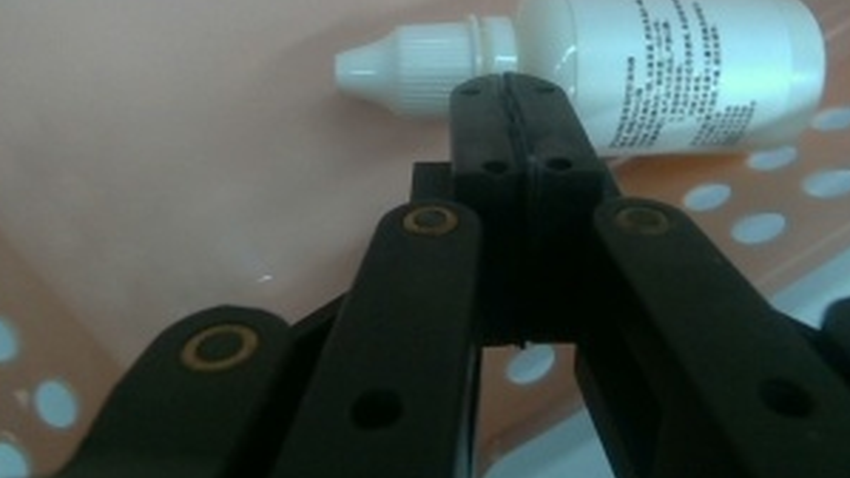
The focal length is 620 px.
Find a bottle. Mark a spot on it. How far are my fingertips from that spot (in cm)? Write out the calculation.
Where the fingertips would meet: pixel (496, 141), depth ≈ 10.8 cm
Bottle: pixel (683, 66), depth ≈ 10.2 cm
Forward = object depth - fingertip depth = 10.2 - 10.8 = -0.6 cm
Right of the fingertips ≈ 3.1 cm
Down from the fingertips ≈ -1.2 cm
Total distance = √(forward² + right² + down²) = √((-0.6)² + 3.1² + (-1.2)²) = 3.4 cm
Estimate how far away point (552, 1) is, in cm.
10.4
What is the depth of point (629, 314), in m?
0.06
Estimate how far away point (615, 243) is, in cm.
6.5
